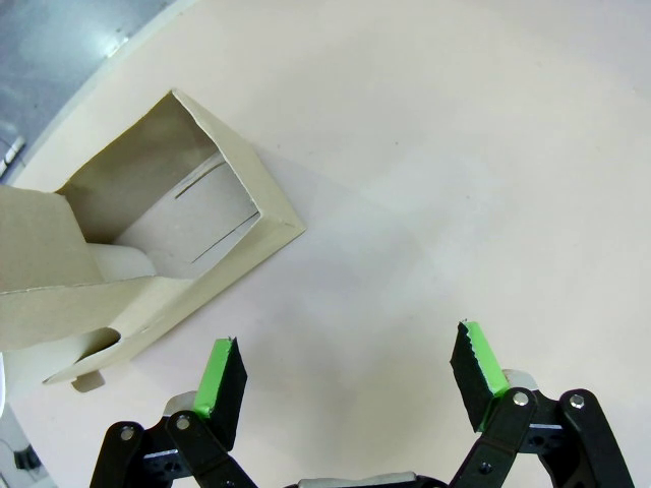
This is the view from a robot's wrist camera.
range to the carrier near x=154, y=255	0.256 metres
the spot at pixel x=460, y=416 camera range	0.220 metres
distance camera to the spot at pixel x=69, y=105	1.305 metres
camera-to-spot at pixel x=139, y=50 distance	0.272 metres
